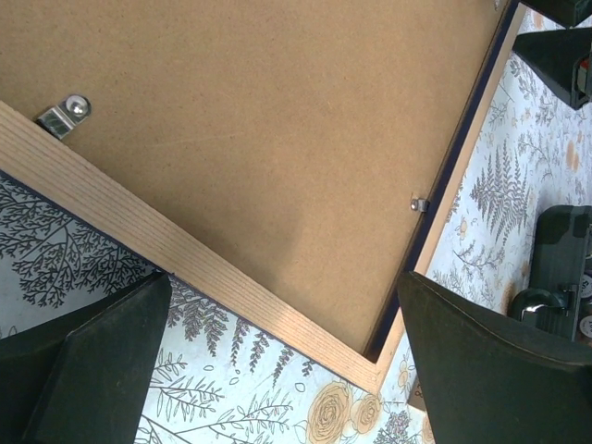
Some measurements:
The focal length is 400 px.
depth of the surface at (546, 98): 45.9 centimetres.
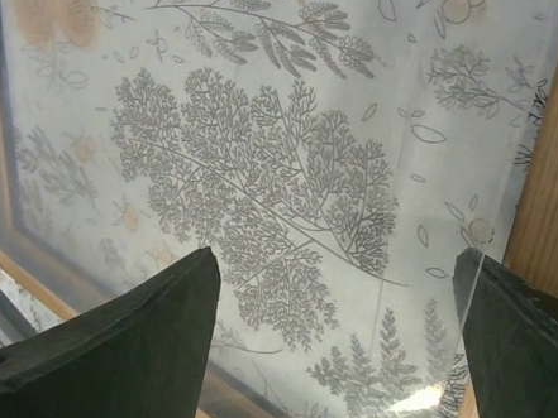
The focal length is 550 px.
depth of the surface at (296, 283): 21.1 centimetres.
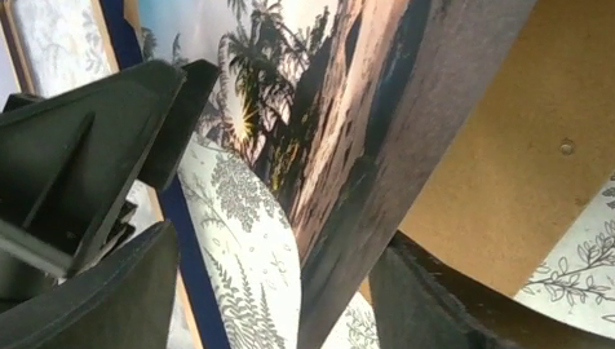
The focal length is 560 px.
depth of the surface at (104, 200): 20.5 centimetres.
